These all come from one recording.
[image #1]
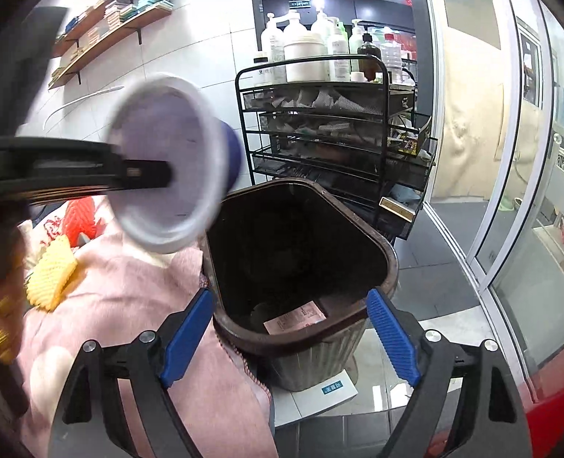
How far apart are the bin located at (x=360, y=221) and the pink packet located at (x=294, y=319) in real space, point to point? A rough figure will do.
31 centimetres
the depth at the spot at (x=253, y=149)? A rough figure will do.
80 centimetres
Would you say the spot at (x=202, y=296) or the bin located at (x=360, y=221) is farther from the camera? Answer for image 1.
the bin located at (x=360, y=221)
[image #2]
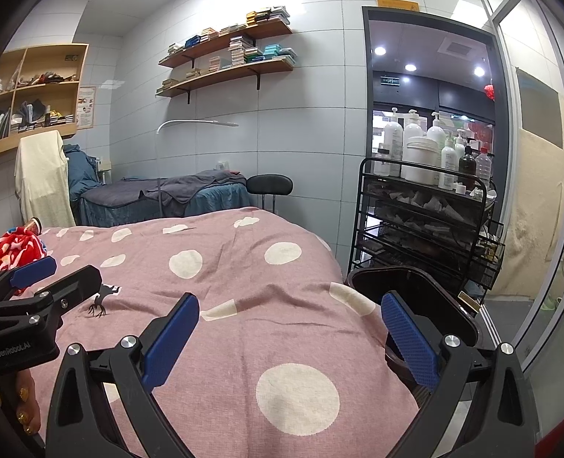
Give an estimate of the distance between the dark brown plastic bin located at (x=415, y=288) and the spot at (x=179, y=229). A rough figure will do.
60 centimetres
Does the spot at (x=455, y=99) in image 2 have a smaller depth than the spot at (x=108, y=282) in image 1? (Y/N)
N
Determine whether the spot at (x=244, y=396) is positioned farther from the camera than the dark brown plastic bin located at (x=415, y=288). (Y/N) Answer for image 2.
N
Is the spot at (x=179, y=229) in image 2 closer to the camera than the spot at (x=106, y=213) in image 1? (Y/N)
N
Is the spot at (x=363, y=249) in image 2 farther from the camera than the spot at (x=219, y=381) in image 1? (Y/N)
Y
